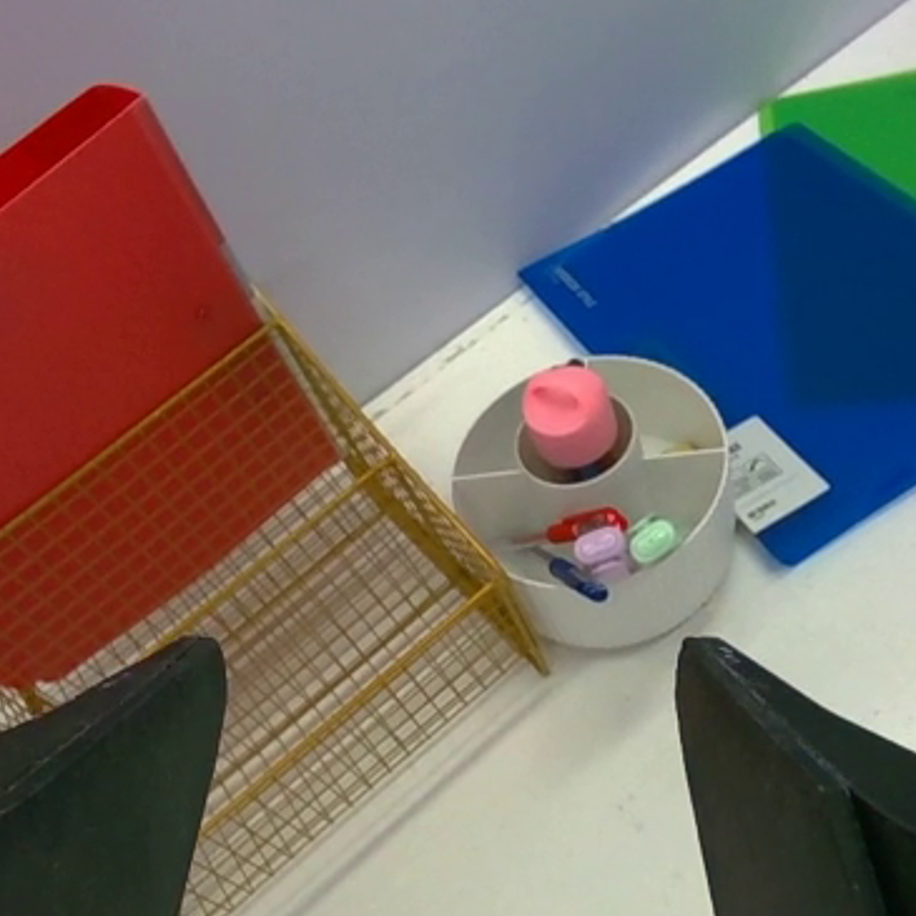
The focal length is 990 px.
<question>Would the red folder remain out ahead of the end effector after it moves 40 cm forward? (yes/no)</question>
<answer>no</answer>
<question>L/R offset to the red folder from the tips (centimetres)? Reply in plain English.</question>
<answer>I'd say 15.6 cm to the left.</answer>
